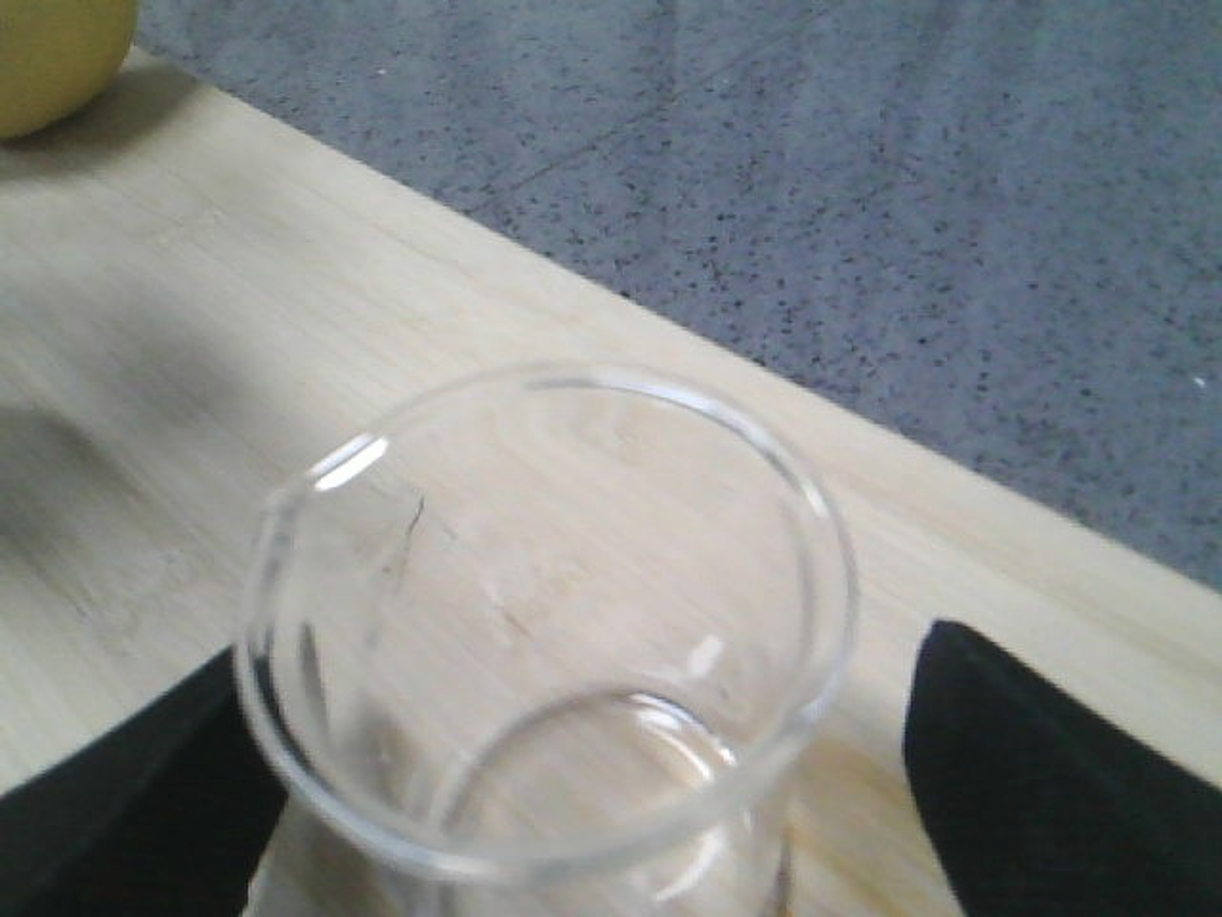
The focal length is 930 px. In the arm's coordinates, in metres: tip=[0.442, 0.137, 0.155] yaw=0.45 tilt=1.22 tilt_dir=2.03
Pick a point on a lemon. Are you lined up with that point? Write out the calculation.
Lemon: at (62, 46)
Going straight down, the gripper lands at: (629, 750)
Gap right in the image ≈ -0.140 m
Gap up in the image ≈ 0.190 m
Image right, in the arm's axes = (cos(yaw), sin(yaw)) = (cos(0.45), sin(0.45)) = (0.900, 0.435)
Image up, in the arm's axes = (-sin(yaw), cos(yaw)) = (-0.435, 0.900)
Move = gap right * image right + gap up * image up = -0.140 * (0.900, 0.435) + 0.190 * (-0.435, 0.900) = (-0.209, 0.110) m
New position = tip + move = (0.442, 0.137) + (-0.209, 0.110) = (0.233, 0.247) m
Length of the move = sqrt((-0.209)^2 + 0.110^2) = 0.236 m
Lined up (within 0.02 m)? 0.236 >= 0.02, so no
